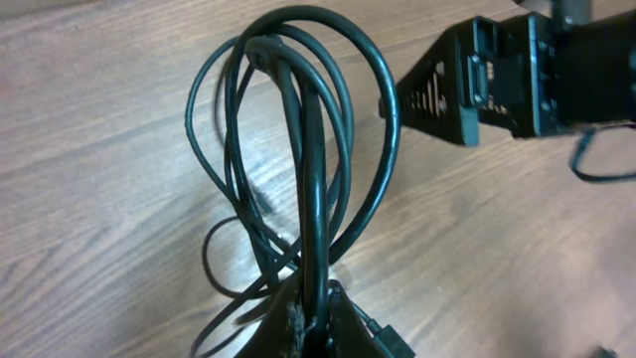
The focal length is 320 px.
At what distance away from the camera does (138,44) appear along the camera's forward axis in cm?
38.8

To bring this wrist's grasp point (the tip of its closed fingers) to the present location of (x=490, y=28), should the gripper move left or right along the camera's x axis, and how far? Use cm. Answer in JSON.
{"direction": "right", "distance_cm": 9.4}

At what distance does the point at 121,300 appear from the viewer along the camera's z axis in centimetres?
33.3

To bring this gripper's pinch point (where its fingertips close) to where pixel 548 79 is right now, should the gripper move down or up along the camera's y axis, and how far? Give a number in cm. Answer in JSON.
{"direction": "up", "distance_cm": 8.8}

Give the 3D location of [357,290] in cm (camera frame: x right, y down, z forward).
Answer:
(4.9, 14.2, 41.2)

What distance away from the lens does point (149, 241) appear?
1.153ft

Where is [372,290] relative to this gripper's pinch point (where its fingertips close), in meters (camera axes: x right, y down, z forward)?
(0.070, 0.110, 0.322)

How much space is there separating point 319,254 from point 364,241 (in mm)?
355

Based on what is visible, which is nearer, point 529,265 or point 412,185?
point 412,185

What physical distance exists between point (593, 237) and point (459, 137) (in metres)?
0.566

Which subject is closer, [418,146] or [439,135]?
[439,135]

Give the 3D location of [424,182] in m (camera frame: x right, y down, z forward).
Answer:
(0.155, 0.004, 0.472)

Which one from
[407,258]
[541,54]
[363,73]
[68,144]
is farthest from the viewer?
[363,73]

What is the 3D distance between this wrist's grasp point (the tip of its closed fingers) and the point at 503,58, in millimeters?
164

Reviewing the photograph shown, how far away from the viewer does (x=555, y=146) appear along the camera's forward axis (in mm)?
569

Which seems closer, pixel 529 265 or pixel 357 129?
pixel 357 129

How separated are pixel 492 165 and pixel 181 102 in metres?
0.469

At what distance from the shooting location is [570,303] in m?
0.513

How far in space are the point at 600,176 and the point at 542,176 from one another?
125 millimetres

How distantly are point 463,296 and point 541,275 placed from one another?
0.506 ft

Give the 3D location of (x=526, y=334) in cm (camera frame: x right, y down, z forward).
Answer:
(30.9, 23.1, 47.7)

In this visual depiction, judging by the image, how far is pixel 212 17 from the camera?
0.422 metres

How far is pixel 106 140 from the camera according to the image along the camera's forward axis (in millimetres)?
357

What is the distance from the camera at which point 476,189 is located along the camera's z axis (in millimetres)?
499

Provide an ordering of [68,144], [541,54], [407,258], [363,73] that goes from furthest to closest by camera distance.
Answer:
1. [363,73]
2. [407,258]
3. [68,144]
4. [541,54]

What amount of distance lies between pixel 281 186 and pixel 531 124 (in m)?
0.290

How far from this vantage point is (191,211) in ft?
1.213
